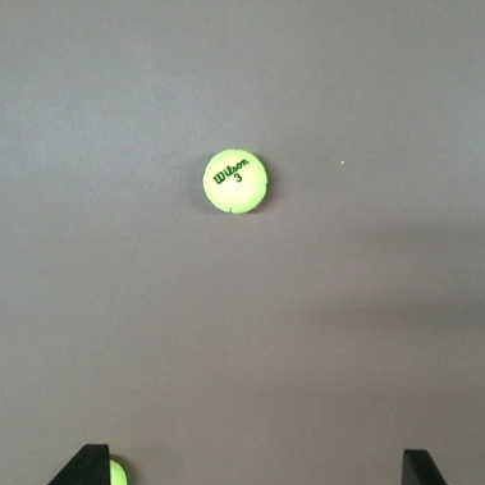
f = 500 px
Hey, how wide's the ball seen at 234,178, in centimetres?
I'd estimate 6.7cm.

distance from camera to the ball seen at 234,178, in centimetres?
I'd say 51.5cm.

